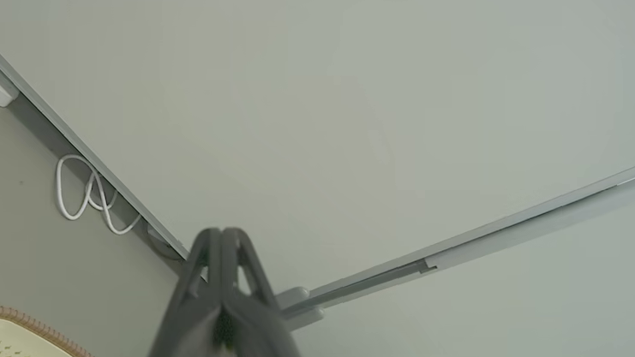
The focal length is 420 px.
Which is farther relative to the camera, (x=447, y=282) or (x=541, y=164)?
(x=447, y=282)

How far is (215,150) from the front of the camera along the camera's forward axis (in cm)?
72.8

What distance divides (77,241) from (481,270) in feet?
2.628

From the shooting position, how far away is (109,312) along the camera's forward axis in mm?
667

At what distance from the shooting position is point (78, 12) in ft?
1.915

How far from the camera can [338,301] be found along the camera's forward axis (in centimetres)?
96.5

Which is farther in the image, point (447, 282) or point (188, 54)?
point (447, 282)

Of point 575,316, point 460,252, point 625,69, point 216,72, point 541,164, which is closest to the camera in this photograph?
point 216,72

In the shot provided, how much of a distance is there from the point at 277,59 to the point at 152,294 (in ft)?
1.701

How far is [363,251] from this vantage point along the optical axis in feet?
2.907

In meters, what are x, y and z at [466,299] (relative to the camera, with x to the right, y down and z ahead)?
(0.321, 0.266, 0.974)

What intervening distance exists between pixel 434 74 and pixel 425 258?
0.396 m

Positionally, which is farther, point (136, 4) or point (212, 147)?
point (212, 147)

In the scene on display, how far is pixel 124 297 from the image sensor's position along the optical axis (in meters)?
0.719

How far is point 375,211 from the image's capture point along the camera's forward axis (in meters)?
0.834

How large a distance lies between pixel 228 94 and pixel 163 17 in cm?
15.1

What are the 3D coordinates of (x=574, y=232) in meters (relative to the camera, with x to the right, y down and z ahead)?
(0.482, 0.106, 0.889)

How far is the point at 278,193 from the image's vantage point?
789 millimetres

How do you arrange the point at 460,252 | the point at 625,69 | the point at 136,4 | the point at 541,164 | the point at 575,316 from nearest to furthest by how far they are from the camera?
the point at 136,4
the point at 625,69
the point at 541,164
the point at 460,252
the point at 575,316

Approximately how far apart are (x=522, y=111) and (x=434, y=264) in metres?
0.342

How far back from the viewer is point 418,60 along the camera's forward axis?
0.685m

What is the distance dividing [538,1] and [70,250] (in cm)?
80.8

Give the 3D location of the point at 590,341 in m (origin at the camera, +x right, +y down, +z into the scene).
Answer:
(0.627, 0.380, 1.061)
